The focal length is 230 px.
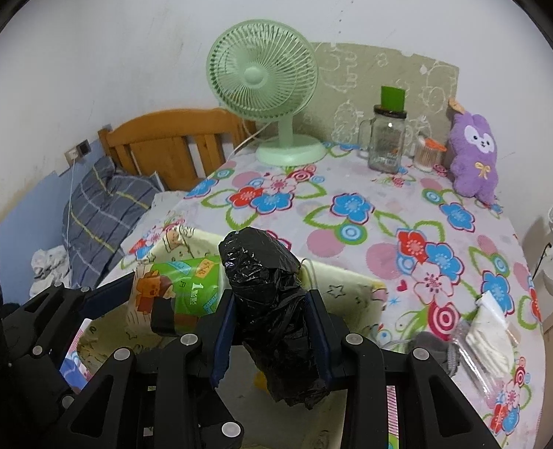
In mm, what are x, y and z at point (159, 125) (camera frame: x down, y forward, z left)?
(-391, 738, 446)

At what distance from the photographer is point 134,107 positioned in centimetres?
75.8

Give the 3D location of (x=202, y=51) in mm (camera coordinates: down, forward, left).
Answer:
(-543, 524, 221)

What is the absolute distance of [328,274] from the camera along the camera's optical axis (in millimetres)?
156

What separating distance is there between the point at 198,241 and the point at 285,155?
0.350m

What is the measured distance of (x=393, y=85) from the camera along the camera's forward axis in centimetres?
42.7

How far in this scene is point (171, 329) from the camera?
0.116m

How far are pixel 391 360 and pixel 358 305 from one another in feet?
0.315

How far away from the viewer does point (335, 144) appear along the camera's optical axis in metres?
0.576

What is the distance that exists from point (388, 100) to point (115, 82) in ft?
3.612

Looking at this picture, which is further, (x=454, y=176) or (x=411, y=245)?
(x=454, y=176)

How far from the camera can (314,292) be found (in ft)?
0.367

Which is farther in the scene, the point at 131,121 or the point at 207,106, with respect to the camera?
the point at 131,121

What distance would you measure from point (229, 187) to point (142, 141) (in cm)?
69.5

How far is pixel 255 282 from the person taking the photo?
107mm

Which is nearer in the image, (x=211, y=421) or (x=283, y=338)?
(x=211, y=421)

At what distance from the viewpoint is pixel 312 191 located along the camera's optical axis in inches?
16.03

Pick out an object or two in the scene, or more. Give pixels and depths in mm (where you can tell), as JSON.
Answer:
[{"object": "black plastic bag roll", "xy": [273, 300], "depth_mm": 106}, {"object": "green desk fan", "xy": [265, 79], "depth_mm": 337}, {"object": "glass jar", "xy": [387, 141]}, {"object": "purple plush", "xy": [475, 156]}, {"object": "small cup", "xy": [427, 156], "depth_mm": 429}]
